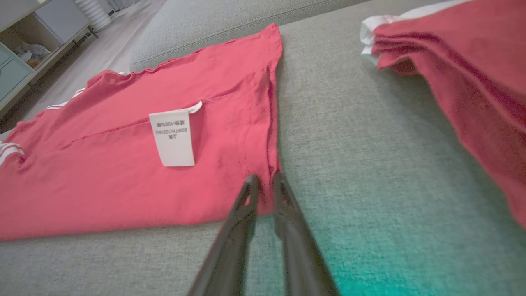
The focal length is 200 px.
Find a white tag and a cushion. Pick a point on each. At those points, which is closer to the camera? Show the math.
White tag: pixel (170, 122), depth ≈ 12.3 cm
Cushion: pixel (196, 24), depth ≈ 40.4 cm
Compare the depths: 12.3 < 40.4
Closer to the camera: white tag
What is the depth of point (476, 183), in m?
0.088
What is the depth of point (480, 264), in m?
0.074
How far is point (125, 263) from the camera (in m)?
0.113
